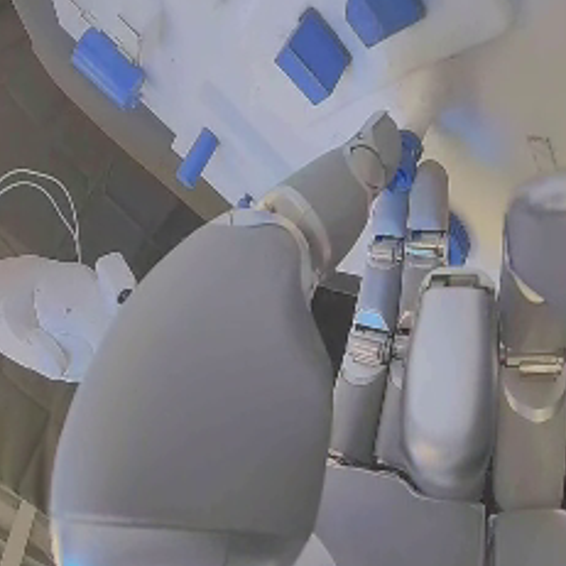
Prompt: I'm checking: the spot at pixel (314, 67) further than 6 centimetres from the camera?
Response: yes

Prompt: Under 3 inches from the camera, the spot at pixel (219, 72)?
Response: no

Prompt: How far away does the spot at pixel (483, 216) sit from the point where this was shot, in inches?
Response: 5.3 inches

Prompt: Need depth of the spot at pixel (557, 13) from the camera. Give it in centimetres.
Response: 5.5 centimetres

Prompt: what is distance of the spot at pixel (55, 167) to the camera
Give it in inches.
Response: 38.4 inches

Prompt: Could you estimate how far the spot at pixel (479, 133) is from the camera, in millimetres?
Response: 103 millimetres

